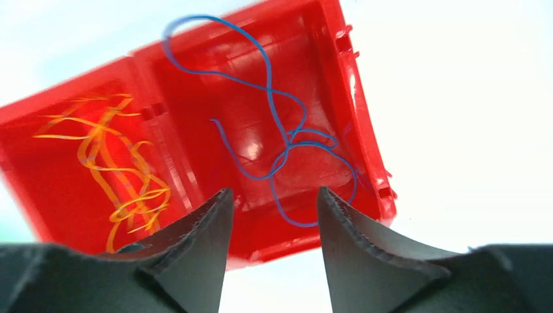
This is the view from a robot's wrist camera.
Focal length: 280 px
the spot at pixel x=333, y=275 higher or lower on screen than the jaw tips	lower
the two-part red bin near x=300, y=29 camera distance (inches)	8.6
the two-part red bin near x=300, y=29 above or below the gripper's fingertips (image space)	above
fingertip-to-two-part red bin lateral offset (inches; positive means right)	+0.8
